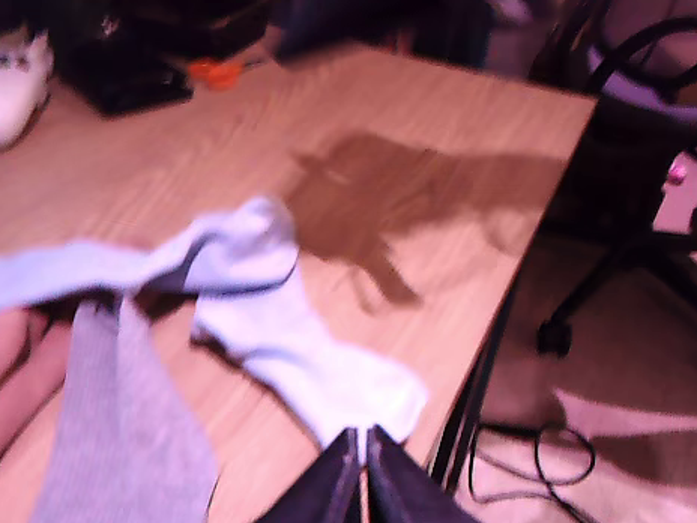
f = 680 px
> Which object has the greater depth, the point at (648, 266) or the point at (275, 487)? Use a full sentence.
Between the point at (648, 266) and the point at (275, 487), the one lying at greater depth is the point at (648, 266).
> Does the point at (443, 353) lie beyond 0.3 m of the camera? Yes or no?
Yes
> What distance separates the point at (591, 6) from the camera? Use a full sentence.
The point at (591, 6) appears at a camera distance of 1.48 m.
> distance camera the point at (667, 96)
Use a full sentence.
The range from the camera to the point at (667, 96) is 1.25 m.
> how far apart the point at (254, 101) and the point at (648, 266)
Use a full sentence.
The point at (648, 266) lies at a distance from the point at (254, 101) of about 1.31 m.
> In this image, which is closer: the point at (254, 101) or the point at (514, 349)? Use a full sentence.
Depth-wise, of the point at (254, 101) and the point at (514, 349), the nearer is the point at (254, 101).
